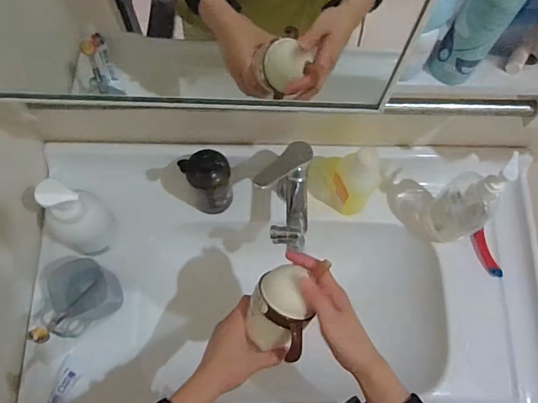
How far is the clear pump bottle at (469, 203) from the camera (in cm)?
62.1
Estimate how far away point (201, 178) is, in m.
0.624
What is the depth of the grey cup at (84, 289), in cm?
62.7
